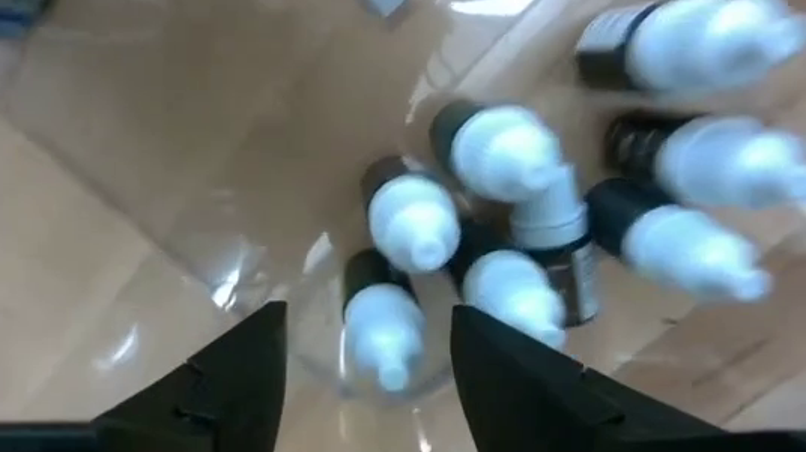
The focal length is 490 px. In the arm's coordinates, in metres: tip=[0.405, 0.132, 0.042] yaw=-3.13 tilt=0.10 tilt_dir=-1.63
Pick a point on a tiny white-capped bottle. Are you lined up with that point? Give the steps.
Tiny white-capped bottle: pixel (659, 235)
Where the gripper would land: (379, 328)
Gap right in the image ~ 0.059 m
Gap up in the image ~ 0.021 m
Image right, in the arm's axes = (cos(yaw), sin(yaw)) = (cos(-3.13), sin(-3.13)) = (-1.000, -0.012)
Image up, in the arm's axes = (-sin(yaw), cos(yaw)) = (0.012, -1.000)
Move = gap right * image right + gap up * image up = 0.059 * (-1.000, -0.012) + 0.021 * (0.012, -1.000) = (-0.059, -0.022) m
Goal = tip + move = (0.405, 0.132) + (-0.059, -0.022) = (0.346, 0.110) m
Distance to move = sqrt((-0.059)**2 + (-0.022)**2) = 0.063 m
Lined up (within 0.02 m)? 0.063 >= 0.02, so no
